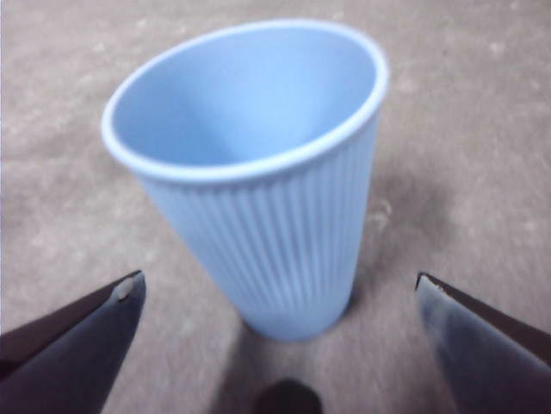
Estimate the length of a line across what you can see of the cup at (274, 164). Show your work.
Physical span ~ 7.5 cm
Edges: (183, 238), (388, 73)
Apparent span = sqrt((388 - 183)**2 + (238 - 73)**2) = 263 px
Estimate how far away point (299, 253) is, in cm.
11.6
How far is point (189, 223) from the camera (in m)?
0.106
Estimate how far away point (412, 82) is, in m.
0.299
